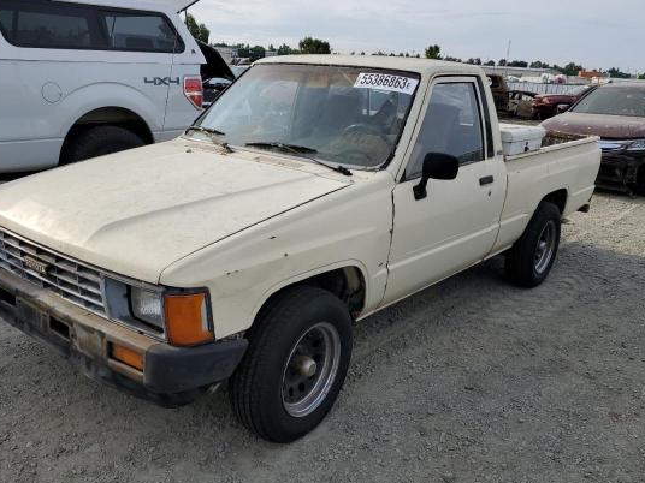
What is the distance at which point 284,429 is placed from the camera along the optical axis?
279 centimetres

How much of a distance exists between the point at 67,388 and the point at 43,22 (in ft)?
13.5

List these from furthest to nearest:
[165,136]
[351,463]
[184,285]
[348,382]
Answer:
[165,136] → [348,382] → [351,463] → [184,285]

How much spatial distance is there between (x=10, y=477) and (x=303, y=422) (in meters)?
1.32

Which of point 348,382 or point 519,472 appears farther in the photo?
point 348,382

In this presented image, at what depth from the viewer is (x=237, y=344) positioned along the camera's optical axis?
7.89ft

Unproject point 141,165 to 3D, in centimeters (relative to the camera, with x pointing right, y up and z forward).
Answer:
(-102, 43, 337)

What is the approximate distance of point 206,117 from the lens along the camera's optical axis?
13.4 feet

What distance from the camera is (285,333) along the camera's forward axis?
261 cm

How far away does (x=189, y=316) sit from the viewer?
7.43ft

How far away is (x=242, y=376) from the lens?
2590 millimetres

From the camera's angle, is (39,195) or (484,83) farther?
(484,83)

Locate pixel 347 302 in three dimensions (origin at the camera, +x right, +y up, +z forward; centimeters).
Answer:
(13, -32, 321)

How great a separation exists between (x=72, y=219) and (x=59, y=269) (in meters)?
0.23

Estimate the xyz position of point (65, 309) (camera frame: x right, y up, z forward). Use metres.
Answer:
(-1.09, -0.29, 2.52)

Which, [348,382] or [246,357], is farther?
[348,382]

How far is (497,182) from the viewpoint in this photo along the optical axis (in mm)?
4131

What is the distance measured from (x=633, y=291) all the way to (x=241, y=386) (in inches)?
159

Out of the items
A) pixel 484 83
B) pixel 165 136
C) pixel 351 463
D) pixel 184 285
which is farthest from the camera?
pixel 165 136

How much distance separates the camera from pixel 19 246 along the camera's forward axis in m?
2.76

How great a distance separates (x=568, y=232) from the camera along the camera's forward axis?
704 cm

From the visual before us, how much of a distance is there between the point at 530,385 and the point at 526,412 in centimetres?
33

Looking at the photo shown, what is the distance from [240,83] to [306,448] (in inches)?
97.6
